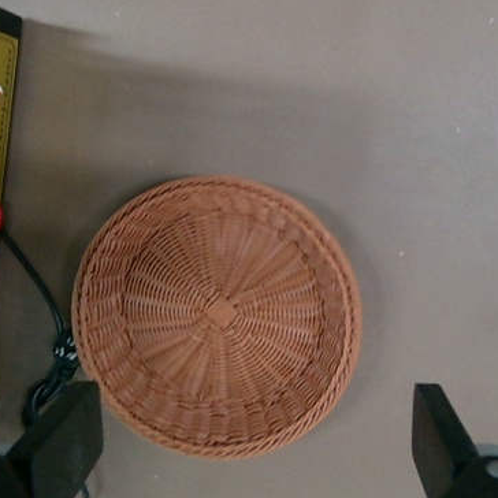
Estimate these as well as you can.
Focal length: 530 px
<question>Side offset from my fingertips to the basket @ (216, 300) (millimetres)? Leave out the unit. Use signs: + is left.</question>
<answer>+75</answer>
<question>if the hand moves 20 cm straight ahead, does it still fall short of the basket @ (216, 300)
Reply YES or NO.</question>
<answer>YES</answer>
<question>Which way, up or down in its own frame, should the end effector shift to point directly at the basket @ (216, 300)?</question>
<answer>down</answer>
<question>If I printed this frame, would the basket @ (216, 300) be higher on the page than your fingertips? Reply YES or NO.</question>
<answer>YES</answer>
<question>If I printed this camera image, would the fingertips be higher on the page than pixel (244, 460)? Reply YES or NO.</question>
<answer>YES</answer>
